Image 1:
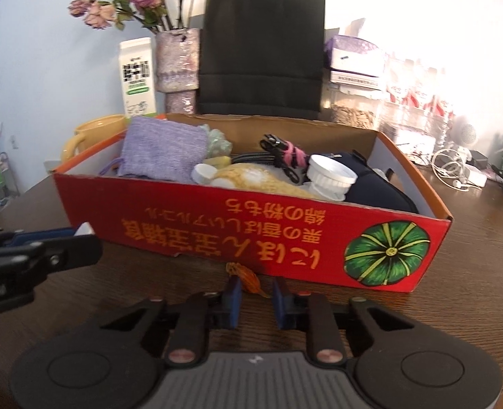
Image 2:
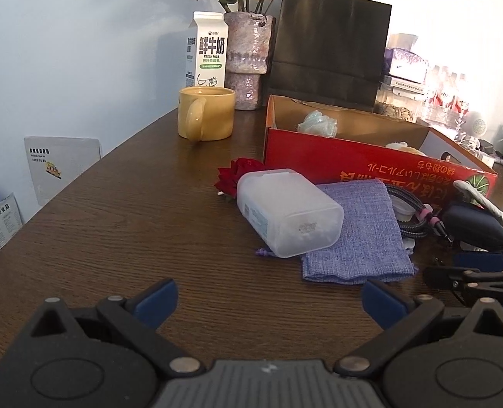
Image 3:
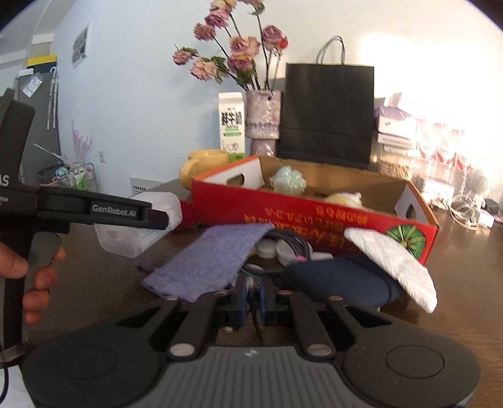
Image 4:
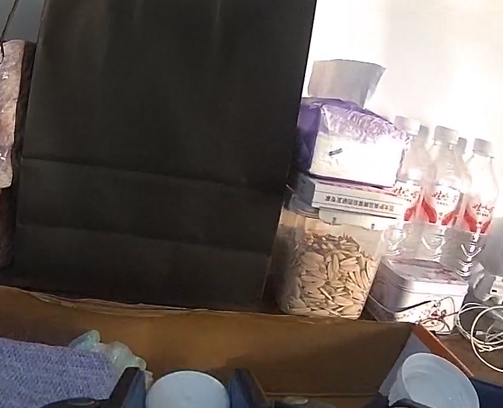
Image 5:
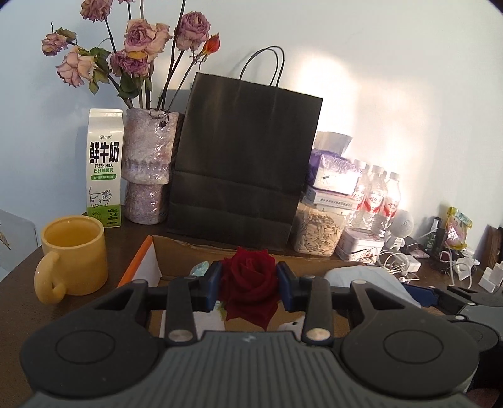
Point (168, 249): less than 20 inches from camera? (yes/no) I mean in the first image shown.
yes
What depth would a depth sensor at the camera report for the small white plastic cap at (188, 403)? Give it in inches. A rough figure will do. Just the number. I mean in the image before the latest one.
5
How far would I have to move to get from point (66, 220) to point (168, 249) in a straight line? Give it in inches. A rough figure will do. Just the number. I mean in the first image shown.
7
